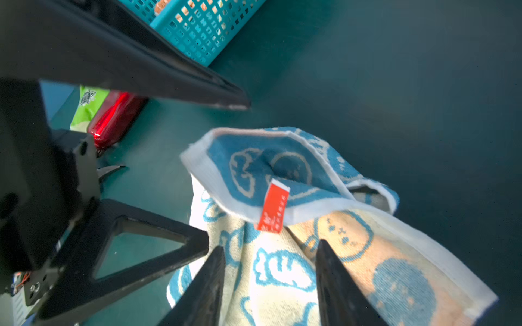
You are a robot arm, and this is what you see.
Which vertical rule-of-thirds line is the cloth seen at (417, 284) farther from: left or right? left
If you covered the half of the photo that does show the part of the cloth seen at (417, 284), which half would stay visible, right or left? left
